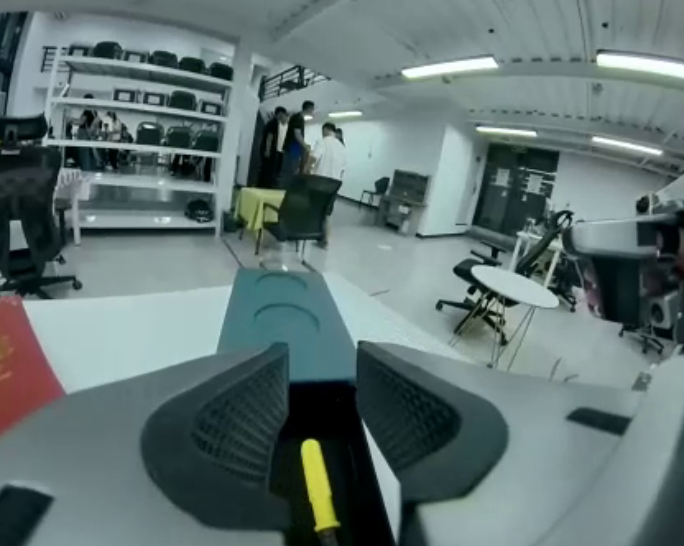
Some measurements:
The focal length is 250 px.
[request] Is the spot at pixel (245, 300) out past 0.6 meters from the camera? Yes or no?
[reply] No.
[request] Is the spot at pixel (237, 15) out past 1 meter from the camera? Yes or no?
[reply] Yes.
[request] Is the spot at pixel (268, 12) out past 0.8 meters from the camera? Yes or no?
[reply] Yes.
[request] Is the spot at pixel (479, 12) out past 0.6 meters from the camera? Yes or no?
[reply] Yes.
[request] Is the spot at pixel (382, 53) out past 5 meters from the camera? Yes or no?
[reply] No.
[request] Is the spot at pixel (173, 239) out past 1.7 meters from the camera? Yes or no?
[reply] Yes.
